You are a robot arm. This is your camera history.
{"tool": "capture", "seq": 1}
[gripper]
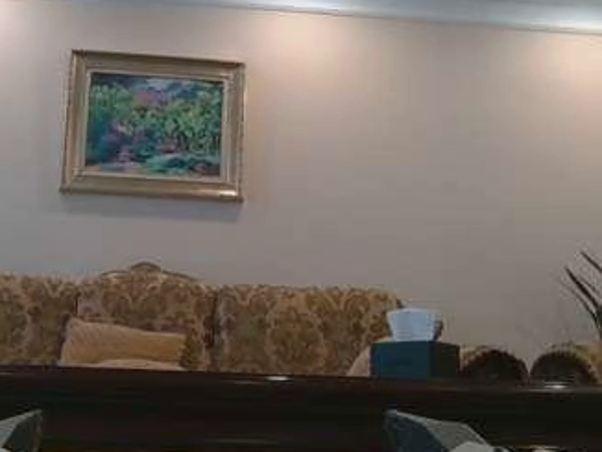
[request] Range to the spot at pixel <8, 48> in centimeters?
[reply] 317 centimetres
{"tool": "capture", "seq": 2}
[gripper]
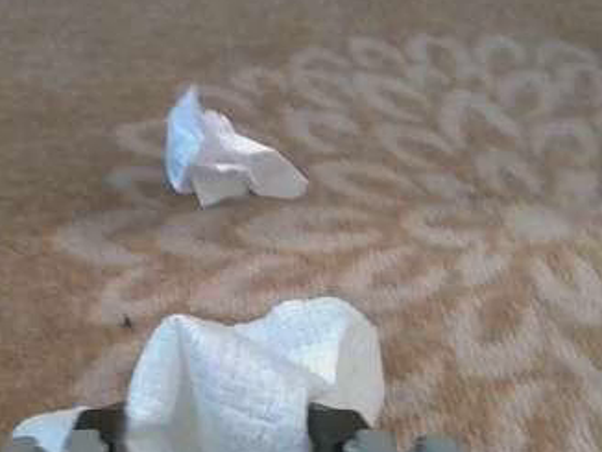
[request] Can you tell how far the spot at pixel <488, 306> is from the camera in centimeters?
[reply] 33 centimetres
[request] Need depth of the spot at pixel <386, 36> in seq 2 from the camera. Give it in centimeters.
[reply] 54 centimetres
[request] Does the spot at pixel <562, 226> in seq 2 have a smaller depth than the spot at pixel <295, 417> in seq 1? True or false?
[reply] True
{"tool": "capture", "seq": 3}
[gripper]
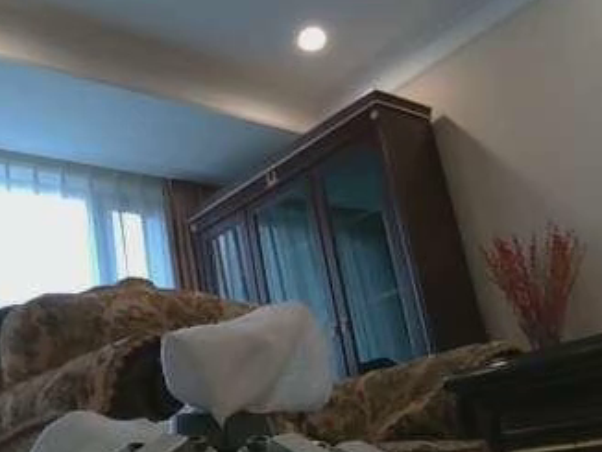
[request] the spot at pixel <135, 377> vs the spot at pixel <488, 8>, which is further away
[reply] The spot at pixel <488, 8>
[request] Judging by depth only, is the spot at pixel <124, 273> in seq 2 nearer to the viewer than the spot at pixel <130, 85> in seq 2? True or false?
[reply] True
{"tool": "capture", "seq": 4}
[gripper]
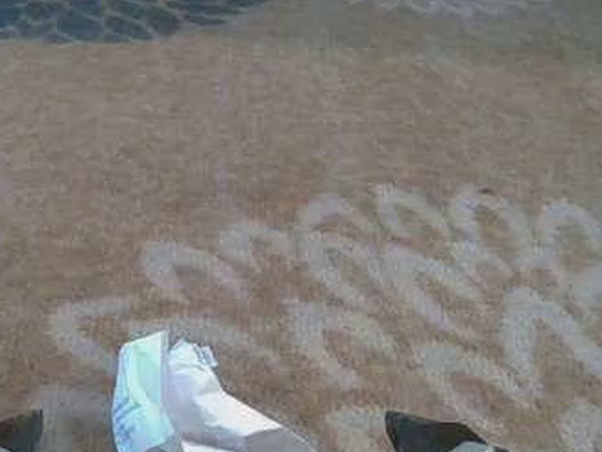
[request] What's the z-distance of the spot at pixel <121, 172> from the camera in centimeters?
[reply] 38 centimetres
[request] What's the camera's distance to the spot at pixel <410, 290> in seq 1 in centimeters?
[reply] 334 centimetres
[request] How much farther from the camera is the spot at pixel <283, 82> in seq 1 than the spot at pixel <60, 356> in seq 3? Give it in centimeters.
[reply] 180 centimetres
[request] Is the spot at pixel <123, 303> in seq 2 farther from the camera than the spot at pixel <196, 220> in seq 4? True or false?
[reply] False
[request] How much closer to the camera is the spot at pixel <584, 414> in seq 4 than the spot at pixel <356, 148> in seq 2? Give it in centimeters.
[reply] 12 centimetres
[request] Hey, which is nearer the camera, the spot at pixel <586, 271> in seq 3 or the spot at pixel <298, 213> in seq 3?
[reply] The spot at pixel <586, 271> in seq 3
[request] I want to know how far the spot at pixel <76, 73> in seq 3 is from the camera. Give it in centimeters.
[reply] 330 centimetres
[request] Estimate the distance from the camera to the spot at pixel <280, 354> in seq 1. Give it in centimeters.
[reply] 277 centimetres
